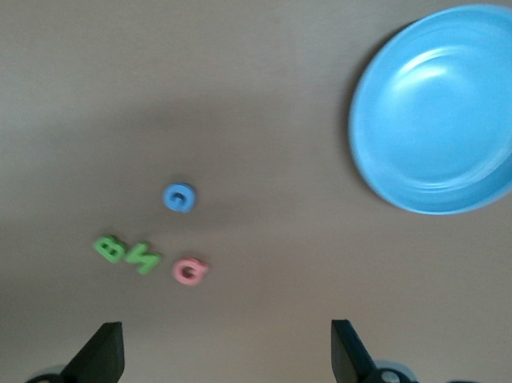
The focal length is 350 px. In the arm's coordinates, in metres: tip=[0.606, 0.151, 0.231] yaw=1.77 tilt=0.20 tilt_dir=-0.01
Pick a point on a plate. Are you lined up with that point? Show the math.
Plate: pixel (449, 105)
Where the gripper would land: (247, 187)
Gap right in the picture ~ 0.205 m
Gap up in the picture ~ 0.087 m
Picture right, in the arm's axes = (cos(yaw), sin(yaw)) = (cos(1.77), sin(1.77)) = (-0.198, 0.980)
Picture up, in the arm's axes = (-sin(yaw), cos(yaw)) = (-0.980, -0.198)
Move = gap right * picture right + gap up * picture up = 0.205 * (-0.198, 0.980) + 0.087 * (-0.980, -0.198) = (-0.126, 0.184) m
New position = tip + move = (0.606, 0.151) + (-0.126, 0.184) = (0.480, 0.335) m
Distance to move = sqrt((-0.126)**2 + 0.184**2) = 0.223 m
Lined up (within 0.02 m)? 0.223 >= 0.02, so no
